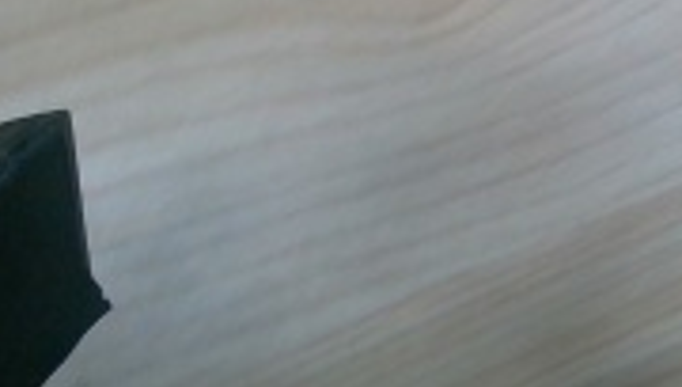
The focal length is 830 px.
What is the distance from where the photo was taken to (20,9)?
0.159 m

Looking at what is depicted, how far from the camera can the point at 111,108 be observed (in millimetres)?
150

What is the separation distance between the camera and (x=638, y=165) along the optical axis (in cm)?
14.0

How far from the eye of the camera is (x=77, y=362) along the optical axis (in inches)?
5.28

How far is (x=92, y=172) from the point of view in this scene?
5.75 inches

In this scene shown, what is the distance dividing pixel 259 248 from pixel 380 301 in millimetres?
22

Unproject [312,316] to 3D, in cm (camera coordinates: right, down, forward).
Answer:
(-0.4, 1.9, 13.4)

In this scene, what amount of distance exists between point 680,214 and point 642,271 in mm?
13

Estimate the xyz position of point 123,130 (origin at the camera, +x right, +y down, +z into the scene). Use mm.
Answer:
(-38, -11, 149)

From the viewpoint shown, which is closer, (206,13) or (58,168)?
(58,168)

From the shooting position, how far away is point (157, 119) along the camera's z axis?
0.149 meters

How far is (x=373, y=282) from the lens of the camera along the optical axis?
0.445 ft

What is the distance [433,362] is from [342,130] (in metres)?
0.043

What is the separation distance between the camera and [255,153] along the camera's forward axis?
146mm

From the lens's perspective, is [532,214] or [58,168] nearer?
[58,168]

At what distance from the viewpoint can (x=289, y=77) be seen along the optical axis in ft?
0.495

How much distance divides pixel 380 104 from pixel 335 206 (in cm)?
2.1

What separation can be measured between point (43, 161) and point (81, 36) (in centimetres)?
8.3

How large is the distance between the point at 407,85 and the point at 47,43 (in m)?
0.068

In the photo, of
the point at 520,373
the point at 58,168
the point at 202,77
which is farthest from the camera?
the point at 202,77

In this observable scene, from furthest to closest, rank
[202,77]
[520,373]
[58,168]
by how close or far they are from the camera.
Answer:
[202,77] > [520,373] > [58,168]

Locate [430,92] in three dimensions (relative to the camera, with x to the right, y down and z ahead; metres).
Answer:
(0.016, -0.018, 0.148)

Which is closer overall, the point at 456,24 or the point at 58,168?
the point at 58,168
